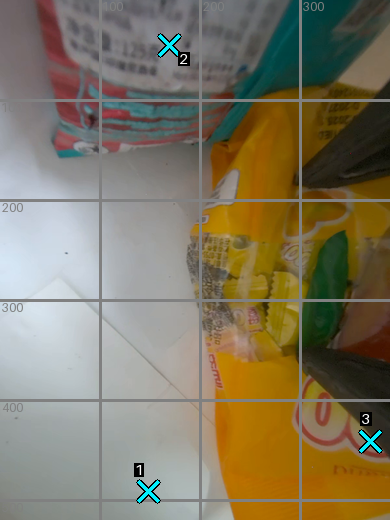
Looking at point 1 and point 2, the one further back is point 1.
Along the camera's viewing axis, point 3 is 3.7 inches out.
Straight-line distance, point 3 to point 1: 3.7 inches.
